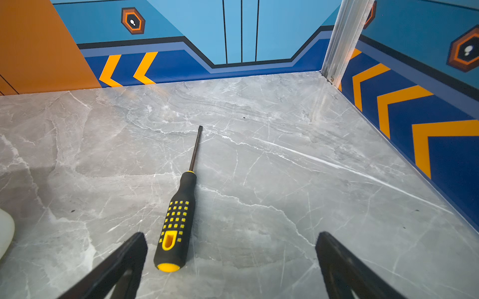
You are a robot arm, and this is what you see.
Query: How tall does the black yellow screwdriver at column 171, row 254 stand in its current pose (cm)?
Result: 2.8 centimeters.
